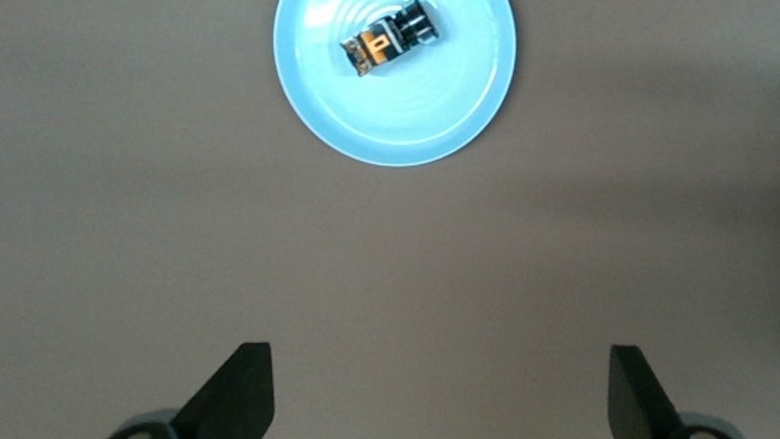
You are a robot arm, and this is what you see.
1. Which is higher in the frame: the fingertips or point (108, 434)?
the fingertips
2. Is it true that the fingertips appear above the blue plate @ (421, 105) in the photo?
no
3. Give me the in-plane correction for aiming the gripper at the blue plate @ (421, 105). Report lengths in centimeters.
left 3 / up 8
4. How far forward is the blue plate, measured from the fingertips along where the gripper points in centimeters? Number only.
30
